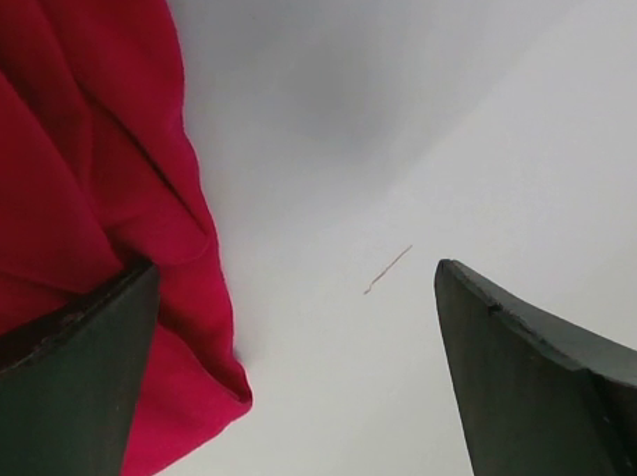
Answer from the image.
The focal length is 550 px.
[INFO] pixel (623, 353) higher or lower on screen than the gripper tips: lower
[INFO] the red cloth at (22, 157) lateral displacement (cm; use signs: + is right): -6
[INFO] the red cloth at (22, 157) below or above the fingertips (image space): above
